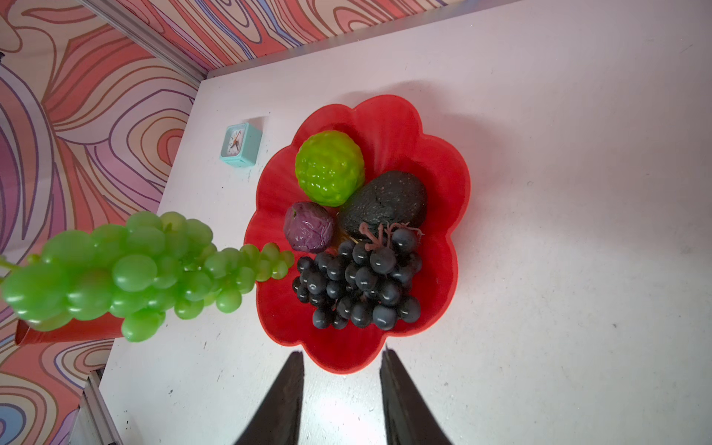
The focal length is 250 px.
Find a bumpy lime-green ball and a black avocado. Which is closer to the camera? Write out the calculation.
Bumpy lime-green ball: at (330, 170), depth ~ 25.3 cm
Black avocado: at (391, 200), depth ~ 22.3 cm
Depths: 22.3 < 25.3
Closer to the camera: black avocado
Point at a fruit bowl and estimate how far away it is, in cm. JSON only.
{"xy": [384, 125], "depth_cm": 26.4}
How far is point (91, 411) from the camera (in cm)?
51.9
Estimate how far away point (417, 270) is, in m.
0.21
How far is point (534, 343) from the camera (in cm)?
19.1
